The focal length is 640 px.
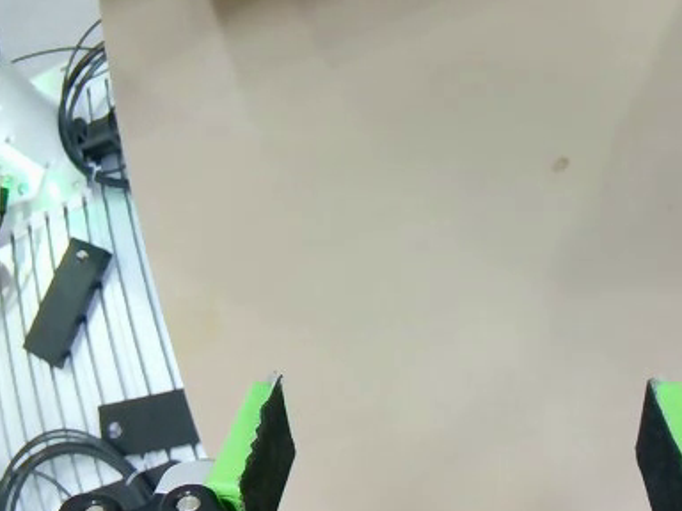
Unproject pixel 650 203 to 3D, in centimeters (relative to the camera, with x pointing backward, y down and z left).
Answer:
(-47.8, -4.1, -25.1)

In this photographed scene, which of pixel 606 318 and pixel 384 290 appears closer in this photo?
pixel 606 318

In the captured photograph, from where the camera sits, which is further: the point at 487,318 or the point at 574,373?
the point at 487,318

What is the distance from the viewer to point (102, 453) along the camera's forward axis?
618mm

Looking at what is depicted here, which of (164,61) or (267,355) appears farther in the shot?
(164,61)

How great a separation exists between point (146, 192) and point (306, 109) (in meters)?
0.169

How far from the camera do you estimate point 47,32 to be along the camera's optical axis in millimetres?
2007

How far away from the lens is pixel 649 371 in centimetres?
43.3

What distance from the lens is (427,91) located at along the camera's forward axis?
561 mm

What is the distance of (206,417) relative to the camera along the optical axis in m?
0.493

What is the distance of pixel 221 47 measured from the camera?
2.070 feet

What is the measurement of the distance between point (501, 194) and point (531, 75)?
125mm

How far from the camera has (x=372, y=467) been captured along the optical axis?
17.85 inches

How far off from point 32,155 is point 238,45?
330 millimetres

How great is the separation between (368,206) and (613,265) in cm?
20.5

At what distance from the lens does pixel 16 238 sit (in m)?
0.780

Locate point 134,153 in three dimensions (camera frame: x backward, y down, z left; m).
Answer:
(-0.603, -0.096, 0.204)
